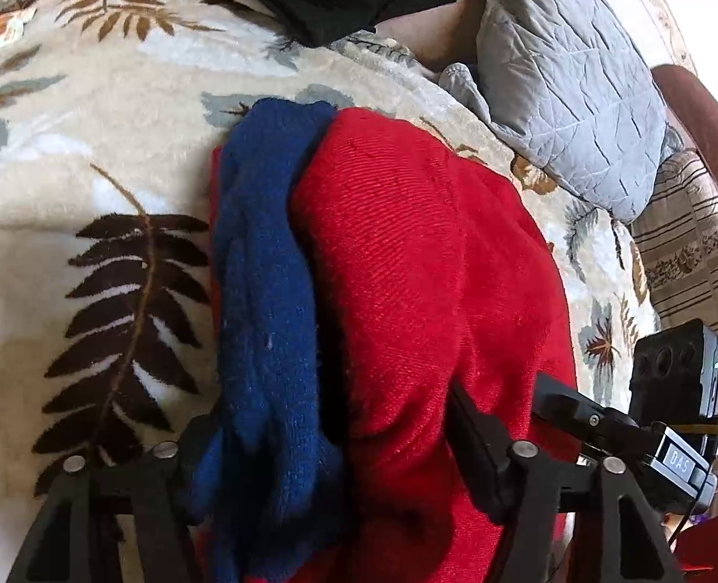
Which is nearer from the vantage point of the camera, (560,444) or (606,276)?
(560,444)

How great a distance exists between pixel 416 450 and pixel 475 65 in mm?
430

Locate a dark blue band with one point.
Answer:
(262,277)

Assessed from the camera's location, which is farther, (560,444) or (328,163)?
(560,444)

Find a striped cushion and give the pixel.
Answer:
(694, 261)

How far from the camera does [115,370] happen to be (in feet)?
0.308

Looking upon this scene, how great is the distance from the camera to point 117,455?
0.275 feet

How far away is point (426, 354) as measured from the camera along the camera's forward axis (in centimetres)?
9.3

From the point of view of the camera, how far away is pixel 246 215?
0.098 m

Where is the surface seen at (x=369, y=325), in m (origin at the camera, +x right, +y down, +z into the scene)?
(0.003, 0.009, 0.090)

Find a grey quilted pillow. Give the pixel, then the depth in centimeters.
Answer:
(569, 66), 27.6 centimeters

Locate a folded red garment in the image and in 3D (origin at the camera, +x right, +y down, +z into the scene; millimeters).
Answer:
(424,272), at (21, -6, 103)

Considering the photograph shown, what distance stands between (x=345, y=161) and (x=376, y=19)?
1.122 feet

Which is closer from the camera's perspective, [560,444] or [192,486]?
[192,486]

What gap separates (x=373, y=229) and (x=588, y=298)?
377 millimetres

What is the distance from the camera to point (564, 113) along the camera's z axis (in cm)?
29.8

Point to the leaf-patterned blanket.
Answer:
(45, 185)

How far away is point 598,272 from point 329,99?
0.425 meters

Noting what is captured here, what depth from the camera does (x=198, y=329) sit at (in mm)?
117

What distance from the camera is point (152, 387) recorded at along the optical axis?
3.92 inches

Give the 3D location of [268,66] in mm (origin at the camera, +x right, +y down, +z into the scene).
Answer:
(-65, -170, 202)

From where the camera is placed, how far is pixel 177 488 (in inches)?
2.42
